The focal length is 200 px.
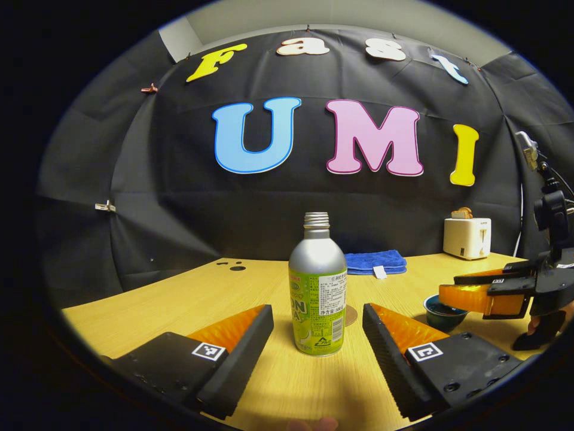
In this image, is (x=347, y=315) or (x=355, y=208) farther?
(x=355, y=208)

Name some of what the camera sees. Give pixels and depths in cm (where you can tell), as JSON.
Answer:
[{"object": "water bottle", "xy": [317, 287]}, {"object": "table", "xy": [176, 299], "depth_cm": 34.3}, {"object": "teacup", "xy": [442, 308], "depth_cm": 17.6}]

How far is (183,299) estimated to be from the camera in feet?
1.153

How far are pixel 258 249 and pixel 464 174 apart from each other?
903 mm

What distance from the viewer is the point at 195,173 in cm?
63.3

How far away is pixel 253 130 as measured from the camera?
1.927ft

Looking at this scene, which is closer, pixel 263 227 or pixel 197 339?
pixel 197 339

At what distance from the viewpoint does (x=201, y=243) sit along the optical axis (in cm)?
69.3

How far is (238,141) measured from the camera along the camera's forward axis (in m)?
0.595

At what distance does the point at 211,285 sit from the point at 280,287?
18.6 cm

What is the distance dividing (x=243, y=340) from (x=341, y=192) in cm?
57.4

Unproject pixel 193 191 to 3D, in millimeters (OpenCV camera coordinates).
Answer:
(-349, -98, 645)

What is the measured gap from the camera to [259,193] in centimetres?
62.8

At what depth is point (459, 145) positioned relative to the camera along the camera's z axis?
1.647 ft

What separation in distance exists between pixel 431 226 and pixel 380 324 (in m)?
0.699

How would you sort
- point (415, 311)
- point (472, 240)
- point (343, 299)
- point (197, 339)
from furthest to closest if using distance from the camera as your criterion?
point (472, 240) → point (415, 311) → point (343, 299) → point (197, 339)

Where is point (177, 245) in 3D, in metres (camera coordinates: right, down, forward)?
(-0.444, 0.130, 0.669)

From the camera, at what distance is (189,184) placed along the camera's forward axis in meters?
0.640
